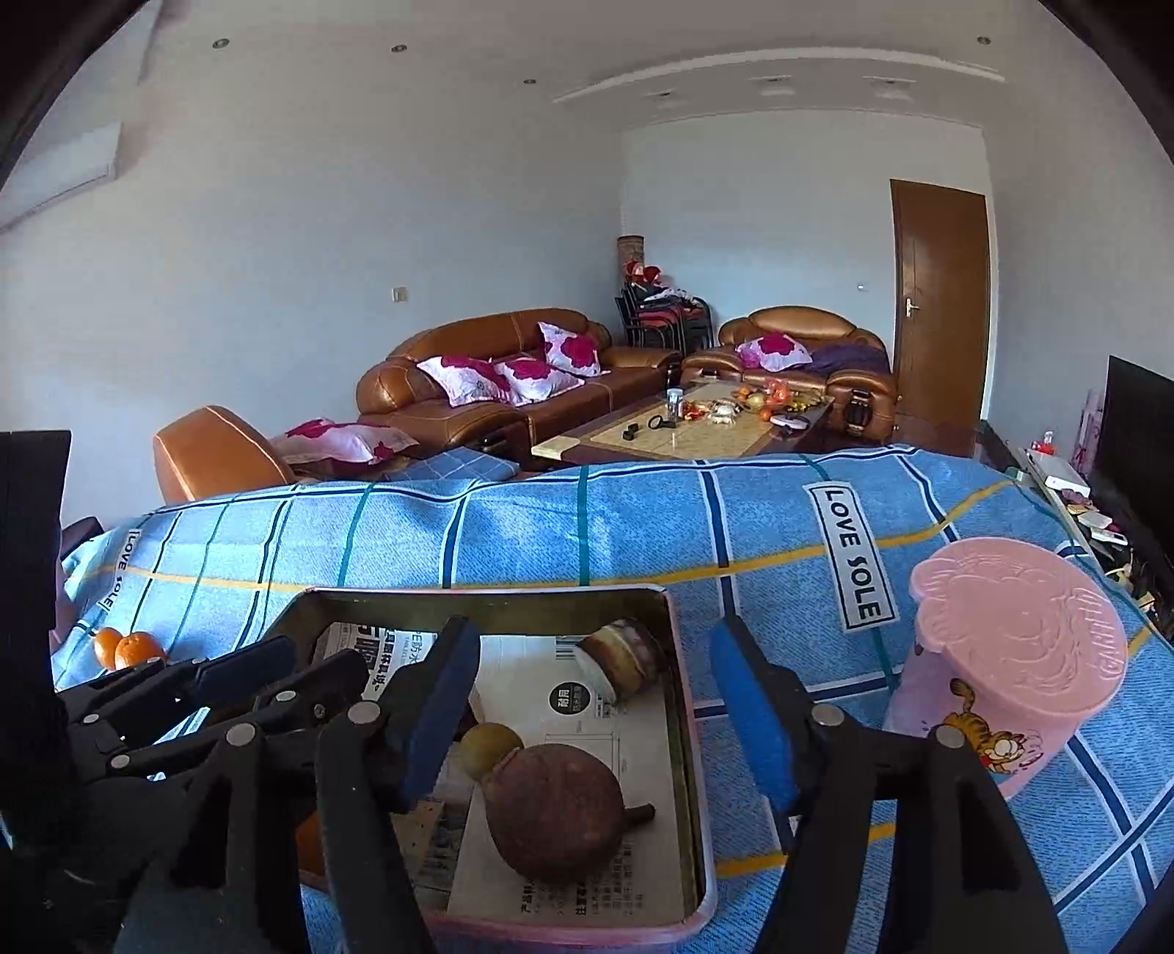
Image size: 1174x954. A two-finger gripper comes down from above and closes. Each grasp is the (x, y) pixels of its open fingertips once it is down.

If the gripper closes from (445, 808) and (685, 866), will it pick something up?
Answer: No

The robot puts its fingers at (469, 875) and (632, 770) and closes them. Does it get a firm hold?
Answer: Yes

